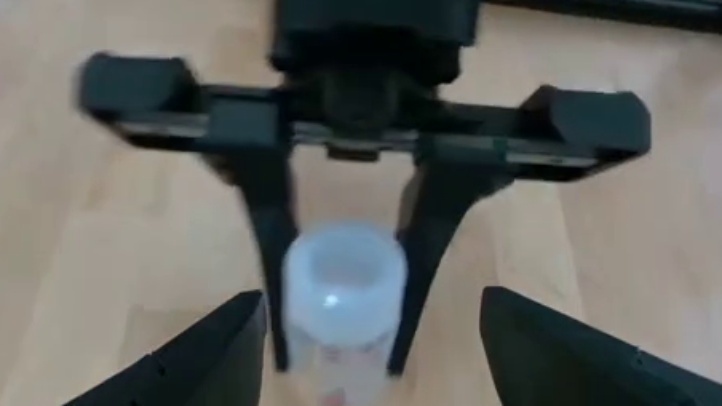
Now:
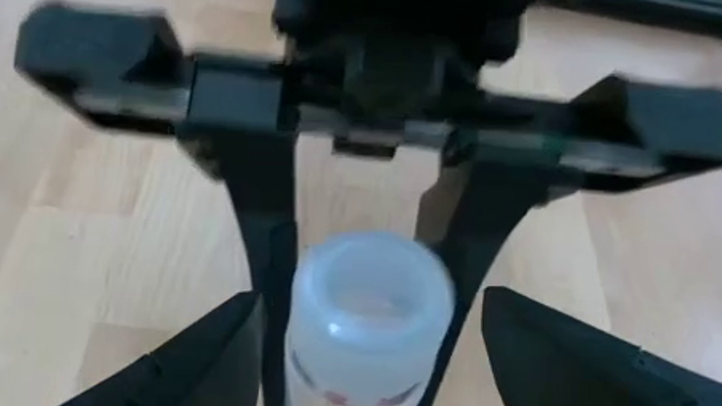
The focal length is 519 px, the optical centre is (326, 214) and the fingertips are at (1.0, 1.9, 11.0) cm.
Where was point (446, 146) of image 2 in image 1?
[415, 149]
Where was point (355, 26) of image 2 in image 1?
[331, 64]
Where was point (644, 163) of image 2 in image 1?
[583, 156]
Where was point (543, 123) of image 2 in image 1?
[492, 127]
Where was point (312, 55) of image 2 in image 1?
[300, 83]
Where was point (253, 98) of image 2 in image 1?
[256, 120]
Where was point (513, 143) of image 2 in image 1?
[465, 144]
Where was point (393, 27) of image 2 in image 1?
[357, 63]
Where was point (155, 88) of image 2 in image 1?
[181, 115]
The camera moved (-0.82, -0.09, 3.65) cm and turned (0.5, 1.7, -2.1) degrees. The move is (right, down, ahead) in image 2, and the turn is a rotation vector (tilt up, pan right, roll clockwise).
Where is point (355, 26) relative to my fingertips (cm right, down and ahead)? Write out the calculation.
Same point in image 1: (331, 64)
Lens distortion: small
Without the rotation = (331, 64) rotated by (-0.5, -1.7, 2.1) degrees = (321, 69)
Parallax in y = 69 − 26 = 43 px
Pixels from centre = 69 − 214 = -145 px
Depth = (focal length × move down − pixels from centre × move ahead) / parallax = (519 × (-0.09) − (-145) × 3.65) / 43 = (-46.71 − (-529.25)) / 43 = 482.54 / 43 = 11.2 cm
Right of the camera = (x − centre x) × depth / focal length = (355 − 326) × 11.2 / 519 = 0.6 cm
Down from the camera = (y − centre y) × depth / focal length = (26 − 214) × 11.2 / 519 = -4.1 cm
Offset = (right, down, depth) − fingertips = (0.6, -4.1, 11.2) − (1.0, 1.9, 11.0) = (-0.4, -6.0, 0.2) cm
Between the fingers? no
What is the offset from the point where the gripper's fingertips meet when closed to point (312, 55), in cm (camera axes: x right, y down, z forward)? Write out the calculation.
Same point in image 1: (300, 83)
Lens distortion: small
Without the rotation = (300, 83) rotated by (-0.5, -1.7, 2.1) degrees = (289, 86)
Parallax in y = 86 − 55 = 31 px
Pixels from centre = 86 − 214 = -128 px
Depth = (focal length × move down − pixels from centre × move ahead) / parallax = (519 × (-0.09) − (-128) × 3.65) / 31 = (-46.71 − (-467.2)) / 31 = 420.49 / 31 = 13.6 cm
Right of the camera = (x − centre x) × depth / focal length = (312 − 326) × 13.6 / 519 = -0.4 cm
Down from the camera = (y − centre y) × depth / focal length = (55 − 214) × 13.6 / 519 = -4.2 cm
Offset = (right, down, depth) − fingertips = (-0.4, -4.2, 13.6) − (1.0, 1.9, 11.0) = (-1.4, -6.1, 2.6) cm
Between the fingers? no
